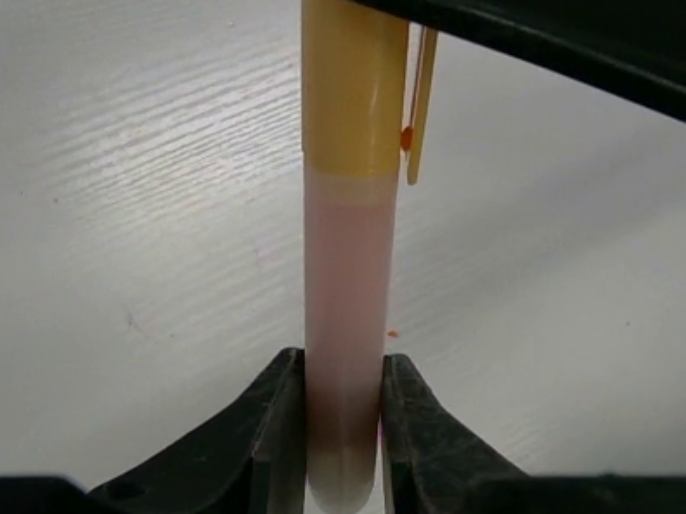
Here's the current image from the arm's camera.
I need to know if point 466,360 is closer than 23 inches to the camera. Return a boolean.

true

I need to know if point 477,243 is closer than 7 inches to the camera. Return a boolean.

false

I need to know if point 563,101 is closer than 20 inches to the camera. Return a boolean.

true

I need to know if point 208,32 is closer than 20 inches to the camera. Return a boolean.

true

